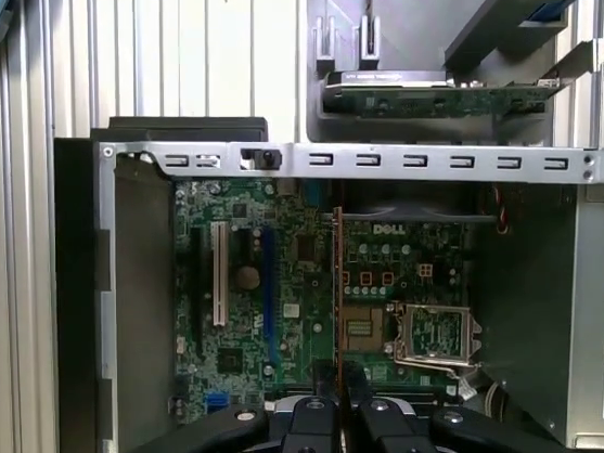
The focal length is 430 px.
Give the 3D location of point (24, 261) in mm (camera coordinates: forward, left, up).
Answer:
(382, 248, -32)

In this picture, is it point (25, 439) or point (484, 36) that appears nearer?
point (484, 36)

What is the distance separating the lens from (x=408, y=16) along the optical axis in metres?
0.36

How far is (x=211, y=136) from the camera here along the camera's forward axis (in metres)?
0.23

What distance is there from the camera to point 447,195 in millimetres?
220

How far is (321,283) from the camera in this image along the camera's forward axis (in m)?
0.36

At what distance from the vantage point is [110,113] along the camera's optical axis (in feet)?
1.23

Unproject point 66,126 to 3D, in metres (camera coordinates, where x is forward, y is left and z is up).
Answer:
(0.378, 0.206, 0.088)

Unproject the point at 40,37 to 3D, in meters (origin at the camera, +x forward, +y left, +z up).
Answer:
(0.377, 0.227, 0.164)

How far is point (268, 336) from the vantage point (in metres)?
0.36

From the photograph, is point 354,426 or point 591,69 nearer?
point 354,426

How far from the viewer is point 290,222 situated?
14.24 inches

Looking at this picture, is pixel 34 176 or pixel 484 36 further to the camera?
pixel 34 176

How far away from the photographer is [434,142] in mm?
369

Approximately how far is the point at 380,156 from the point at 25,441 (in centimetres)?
41.1

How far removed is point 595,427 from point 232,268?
26.7 cm

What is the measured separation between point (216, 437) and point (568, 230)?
20.6cm

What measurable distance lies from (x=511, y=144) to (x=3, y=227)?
0.45 m

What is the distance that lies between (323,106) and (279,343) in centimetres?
19.7

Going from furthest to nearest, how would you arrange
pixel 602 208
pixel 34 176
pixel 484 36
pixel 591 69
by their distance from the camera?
pixel 34 176, pixel 484 36, pixel 591 69, pixel 602 208

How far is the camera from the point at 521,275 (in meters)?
0.27

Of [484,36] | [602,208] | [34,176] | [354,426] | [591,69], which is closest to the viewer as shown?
[354,426]

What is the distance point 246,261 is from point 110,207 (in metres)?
0.16
